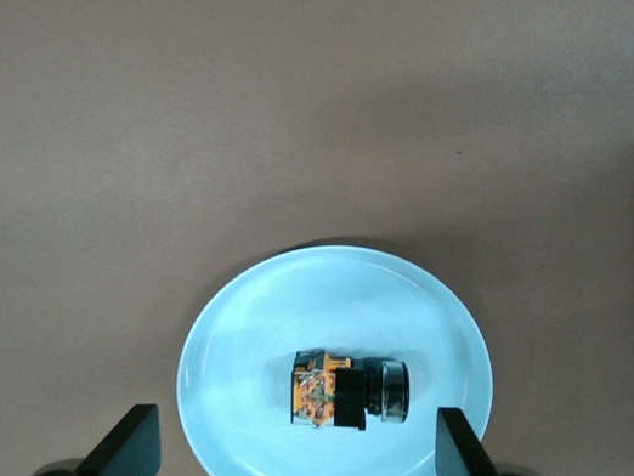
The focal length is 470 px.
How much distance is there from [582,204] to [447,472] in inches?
7.78

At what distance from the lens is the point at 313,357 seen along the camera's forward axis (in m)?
0.28

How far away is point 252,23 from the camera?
0.822ft

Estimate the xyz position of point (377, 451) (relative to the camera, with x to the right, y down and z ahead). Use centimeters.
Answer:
(3.9, 13.8, 29.8)

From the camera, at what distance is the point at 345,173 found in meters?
0.27

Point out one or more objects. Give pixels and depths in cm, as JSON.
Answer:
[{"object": "light blue plate", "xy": [252, 322], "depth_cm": 28.0}, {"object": "orange switch", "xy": [345, 394], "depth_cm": 25.8}]

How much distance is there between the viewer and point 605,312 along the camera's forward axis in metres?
0.28

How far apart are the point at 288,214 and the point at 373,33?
107 mm

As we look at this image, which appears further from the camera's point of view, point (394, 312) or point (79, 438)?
point (79, 438)

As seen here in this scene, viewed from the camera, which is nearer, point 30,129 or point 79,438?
point 30,129

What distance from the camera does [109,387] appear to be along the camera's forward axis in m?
0.29

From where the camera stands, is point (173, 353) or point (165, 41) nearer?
point (165, 41)

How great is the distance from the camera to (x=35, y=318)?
28.5 centimetres

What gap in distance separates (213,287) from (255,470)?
0.12 meters

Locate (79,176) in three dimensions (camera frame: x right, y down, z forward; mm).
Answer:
(-133, -34, 268)

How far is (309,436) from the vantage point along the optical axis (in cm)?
29.6

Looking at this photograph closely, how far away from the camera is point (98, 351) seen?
0.948ft

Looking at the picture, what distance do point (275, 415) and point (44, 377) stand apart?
146mm
